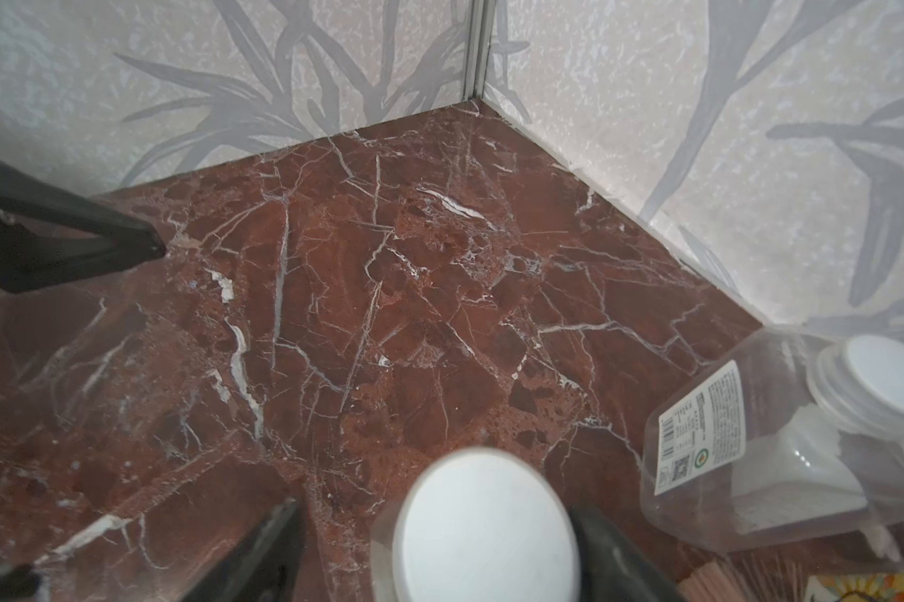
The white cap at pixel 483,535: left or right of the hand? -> Right.
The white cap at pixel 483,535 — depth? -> Around 73mm.
